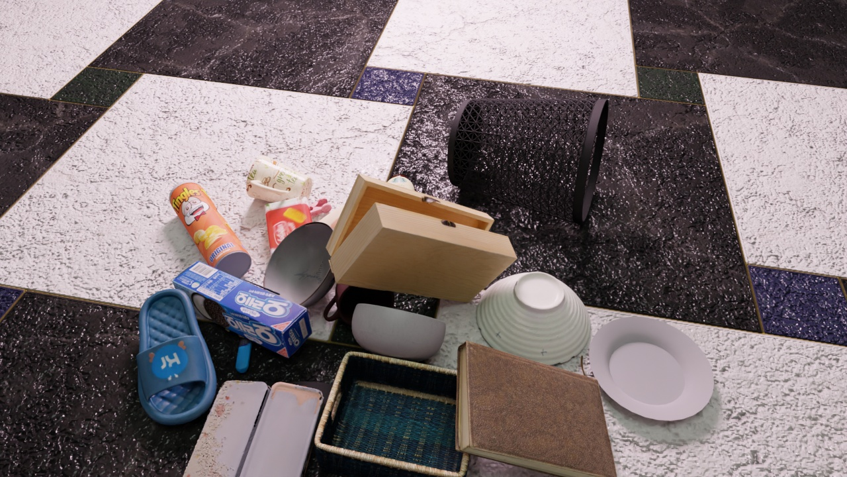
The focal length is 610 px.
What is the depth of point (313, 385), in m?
0.836
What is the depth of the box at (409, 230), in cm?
89.6
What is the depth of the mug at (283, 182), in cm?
108.7
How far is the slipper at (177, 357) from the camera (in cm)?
84.5
